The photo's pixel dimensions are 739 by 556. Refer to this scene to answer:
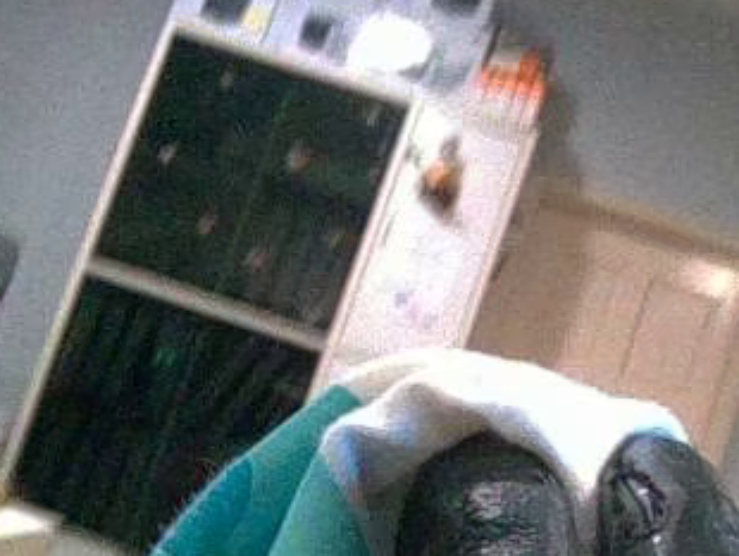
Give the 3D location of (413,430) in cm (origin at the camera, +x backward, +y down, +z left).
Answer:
(-8.8, 1.4, -0.4)

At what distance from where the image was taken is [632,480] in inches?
3.15

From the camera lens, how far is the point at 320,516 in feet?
0.283

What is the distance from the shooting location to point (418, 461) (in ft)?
0.286

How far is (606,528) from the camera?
7.6 cm

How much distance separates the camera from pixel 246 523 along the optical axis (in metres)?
0.101

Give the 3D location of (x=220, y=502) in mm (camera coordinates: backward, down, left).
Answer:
(-104, 24, 16)

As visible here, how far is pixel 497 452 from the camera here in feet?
0.276

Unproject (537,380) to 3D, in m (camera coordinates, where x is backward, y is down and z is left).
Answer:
(-0.093, 0.010, -0.016)

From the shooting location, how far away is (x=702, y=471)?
8.3cm

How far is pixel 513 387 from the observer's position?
0.090 meters

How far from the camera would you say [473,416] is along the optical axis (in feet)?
0.288
